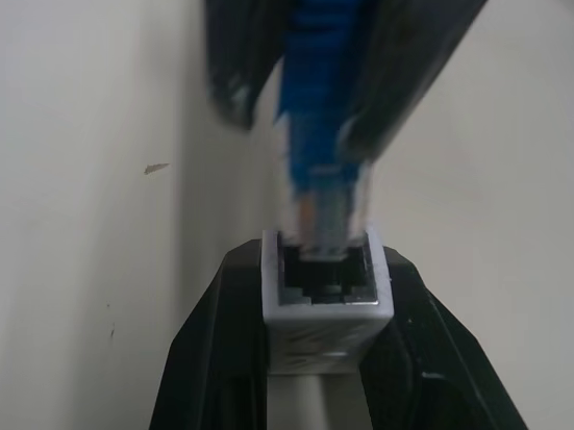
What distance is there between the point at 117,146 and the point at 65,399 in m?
0.069

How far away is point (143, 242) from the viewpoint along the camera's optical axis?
105 mm

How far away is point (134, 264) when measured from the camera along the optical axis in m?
0.101

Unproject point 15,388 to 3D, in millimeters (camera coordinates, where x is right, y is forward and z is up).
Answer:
(-59, 86, -38)

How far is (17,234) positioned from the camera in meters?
0.103

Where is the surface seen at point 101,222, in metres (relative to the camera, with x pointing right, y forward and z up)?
(-0.049, 0.106, -0.002)

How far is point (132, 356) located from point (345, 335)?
51 millimetres

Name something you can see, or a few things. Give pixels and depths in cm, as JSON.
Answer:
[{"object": "white coupler", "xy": [325, 293], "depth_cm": 6.5}]

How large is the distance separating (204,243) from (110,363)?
3.6cm

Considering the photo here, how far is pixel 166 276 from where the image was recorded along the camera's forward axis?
0.329ft

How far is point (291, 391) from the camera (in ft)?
0.281

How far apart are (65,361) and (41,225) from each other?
0.037 m

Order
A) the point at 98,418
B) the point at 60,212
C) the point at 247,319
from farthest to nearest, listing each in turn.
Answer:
the point at 60,212
the point at 98,418
the point at 247,319

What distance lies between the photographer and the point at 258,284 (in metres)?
0.069

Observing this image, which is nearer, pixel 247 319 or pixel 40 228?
pixel 247 319

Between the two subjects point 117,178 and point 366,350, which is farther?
point 117,178

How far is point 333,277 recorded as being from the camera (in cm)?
6.7

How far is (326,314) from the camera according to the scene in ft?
0.208
